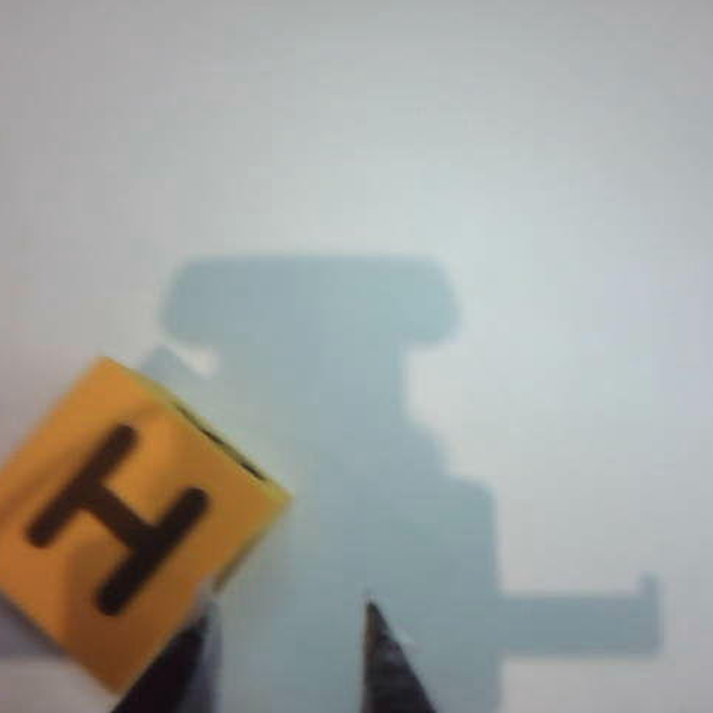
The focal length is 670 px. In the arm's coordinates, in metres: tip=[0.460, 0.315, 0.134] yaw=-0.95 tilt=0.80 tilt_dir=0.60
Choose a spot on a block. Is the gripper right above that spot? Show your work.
Block: pixel (124, 505)
Spot straight below the gripper: (314, 572)
Error right in the picture ≈ -0.039 m
Error up in the picture ≈ 0.016 m
Picture right, in the arm's axes = (cos(yaw), sin(yaw)) = (cos(-0.95), sin(-0.95)) = (0.582, -0.813)
Picture up, in the arm's axes = (-sin(yaw), cos(yaw)) = (0.813, 0.582)
Move = error right × picture right + error up × picture up = -0.039 × (0.582, -0.813) + 0.016 × (0.813, 0.582) = (-0.010, 0.041) m
New position = tip + move = (0.460, 0.315) + (-0.010, 0.041) = (0.450, 0.356) m
Length of the move = √((-0.010)² + 0.041²) = 0.042 m
Lined up (within 0.02 m)? 0.042 ≥ 0.02, so no
